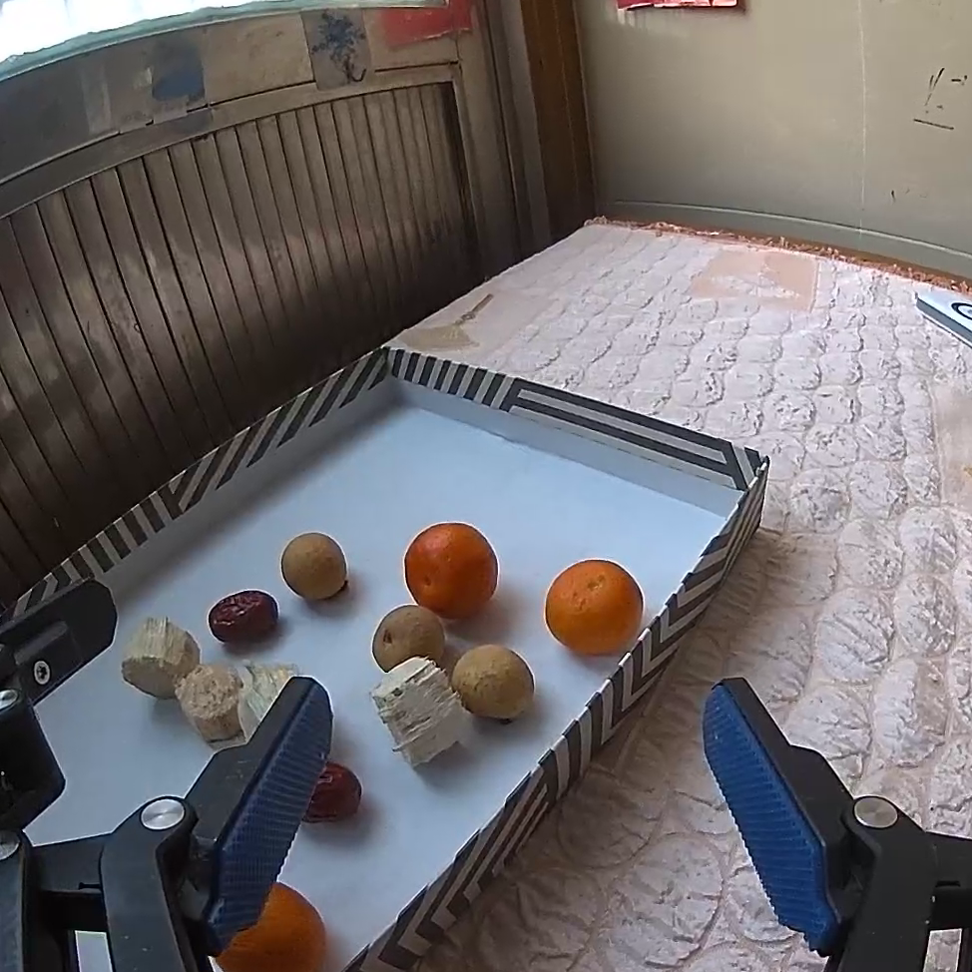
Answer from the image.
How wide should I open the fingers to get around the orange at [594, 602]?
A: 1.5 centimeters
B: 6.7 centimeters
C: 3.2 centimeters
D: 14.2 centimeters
C
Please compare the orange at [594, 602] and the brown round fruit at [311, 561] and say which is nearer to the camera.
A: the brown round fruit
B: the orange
B
